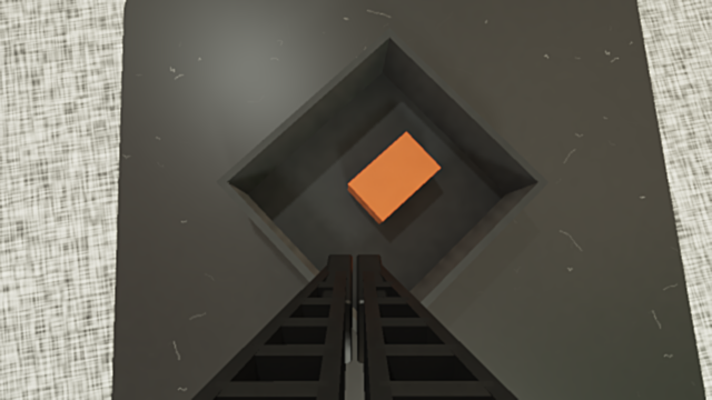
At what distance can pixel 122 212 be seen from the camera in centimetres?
27.0

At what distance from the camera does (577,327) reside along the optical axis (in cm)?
26.8

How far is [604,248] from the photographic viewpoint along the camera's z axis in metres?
0.277

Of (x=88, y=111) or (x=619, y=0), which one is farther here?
(x=619, y=0)

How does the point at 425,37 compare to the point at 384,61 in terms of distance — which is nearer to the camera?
the point at 384,61

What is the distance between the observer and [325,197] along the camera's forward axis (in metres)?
0.273

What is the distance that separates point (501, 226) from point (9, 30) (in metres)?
0.379

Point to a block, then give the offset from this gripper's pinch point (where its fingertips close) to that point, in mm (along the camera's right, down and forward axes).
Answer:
[393, 178], offset (25, -42, 116)

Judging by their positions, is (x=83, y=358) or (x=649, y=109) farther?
(x=649, y=109)

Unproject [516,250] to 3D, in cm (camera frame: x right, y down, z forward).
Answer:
(11.5, 3.6, 27.4)

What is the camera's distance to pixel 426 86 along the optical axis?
250mm

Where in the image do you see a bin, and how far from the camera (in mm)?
(353,137), 280 mm

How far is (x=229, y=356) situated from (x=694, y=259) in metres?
0.338

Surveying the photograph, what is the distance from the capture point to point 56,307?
26.0 cm

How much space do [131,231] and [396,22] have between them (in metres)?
0.249

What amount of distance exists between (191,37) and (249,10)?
0.048m

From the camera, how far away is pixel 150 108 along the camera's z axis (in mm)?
281

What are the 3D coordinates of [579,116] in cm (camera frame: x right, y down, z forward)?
(16.9, -6.4, 29.0)

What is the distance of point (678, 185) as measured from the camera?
28.5 centimetres
